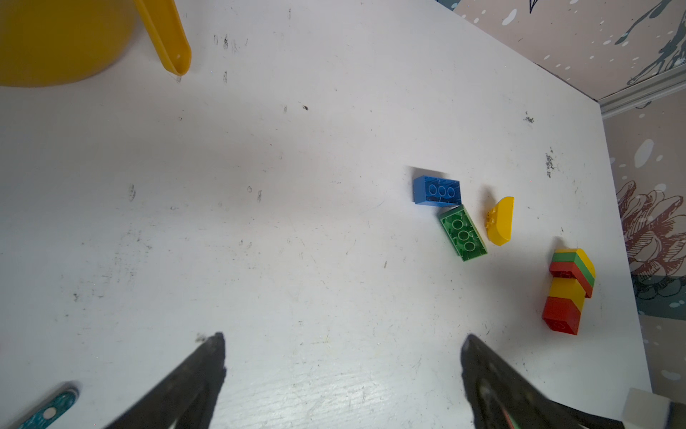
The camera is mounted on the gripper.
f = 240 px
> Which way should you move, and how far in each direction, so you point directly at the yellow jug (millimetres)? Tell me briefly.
Move 179 mm left and 110 mm up.
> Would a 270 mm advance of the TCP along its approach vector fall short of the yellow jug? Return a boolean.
False
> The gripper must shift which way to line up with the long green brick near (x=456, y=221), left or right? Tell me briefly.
Easy: right.
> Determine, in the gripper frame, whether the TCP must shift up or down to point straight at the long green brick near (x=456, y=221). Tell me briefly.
Move down.
